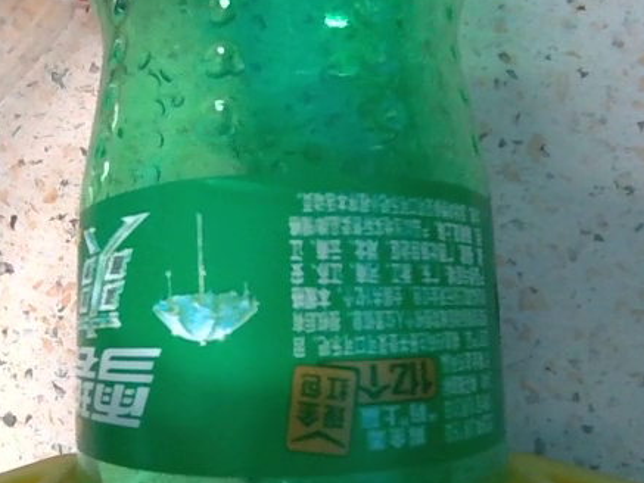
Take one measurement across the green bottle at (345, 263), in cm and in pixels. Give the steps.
Physical size ≈ 6.2 cm
Edge pixels: (78, 263), (494, 263)
Apparent size = 494 - 78 = 416 px
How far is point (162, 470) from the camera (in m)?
0.070
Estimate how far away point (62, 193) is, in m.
0.140
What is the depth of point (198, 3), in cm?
7.7
